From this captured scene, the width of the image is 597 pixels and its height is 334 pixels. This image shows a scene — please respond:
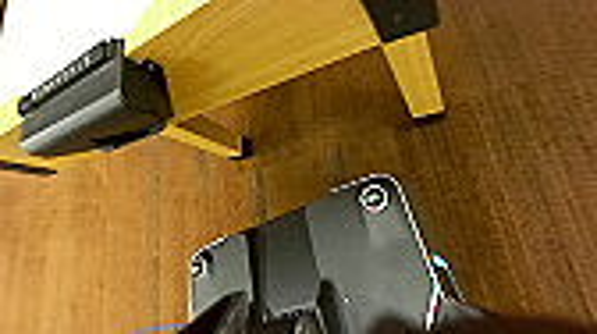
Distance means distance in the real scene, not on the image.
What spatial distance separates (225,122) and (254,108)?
0.502ft

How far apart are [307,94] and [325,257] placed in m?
0.657

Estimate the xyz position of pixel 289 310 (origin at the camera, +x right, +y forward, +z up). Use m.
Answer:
(-0.019, 0.740, -0.333)

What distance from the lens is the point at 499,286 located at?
2.499 ft

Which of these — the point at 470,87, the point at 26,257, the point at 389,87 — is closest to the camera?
the point at 470,87

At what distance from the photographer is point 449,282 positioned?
0.618 m

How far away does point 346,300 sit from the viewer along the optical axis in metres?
0.644

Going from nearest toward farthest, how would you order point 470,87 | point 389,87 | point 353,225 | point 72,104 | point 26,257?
point 72,104, point 353,225, point 470,87, point 389,87, point 26,257

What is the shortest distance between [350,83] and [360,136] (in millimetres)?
195

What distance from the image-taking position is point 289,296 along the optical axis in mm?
747

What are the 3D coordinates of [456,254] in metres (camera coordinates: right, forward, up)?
(0.405, 0.819, -0.223)

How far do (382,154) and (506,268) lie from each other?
1.388ft

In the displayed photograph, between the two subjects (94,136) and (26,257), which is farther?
(26,257)

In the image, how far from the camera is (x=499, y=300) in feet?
2.484

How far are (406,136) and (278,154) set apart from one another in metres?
0.455

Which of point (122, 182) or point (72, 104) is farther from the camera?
point (122, 182)

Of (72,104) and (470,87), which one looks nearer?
(72,104)

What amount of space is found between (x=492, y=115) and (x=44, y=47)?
3.122ft

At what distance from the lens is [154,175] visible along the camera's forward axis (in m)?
1.552

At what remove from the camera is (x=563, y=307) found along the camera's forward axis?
27.37 inches

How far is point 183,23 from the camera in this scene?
0.292 metres

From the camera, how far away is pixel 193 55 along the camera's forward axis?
34.2cm

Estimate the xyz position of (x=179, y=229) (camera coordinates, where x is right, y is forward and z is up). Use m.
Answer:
(-0.509, 1.381, -0.269)
